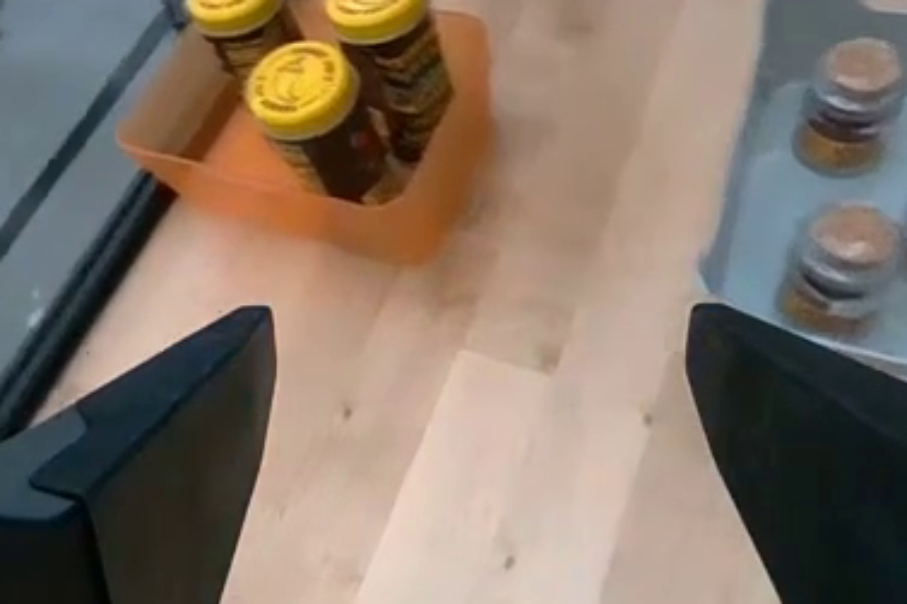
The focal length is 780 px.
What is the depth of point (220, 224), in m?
0.459
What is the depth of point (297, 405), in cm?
38.3
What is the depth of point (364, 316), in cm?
40.1
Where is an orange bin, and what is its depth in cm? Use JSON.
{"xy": [188, 133], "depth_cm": 47.7}
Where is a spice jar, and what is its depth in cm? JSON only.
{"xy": [852, 109], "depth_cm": 33.4}
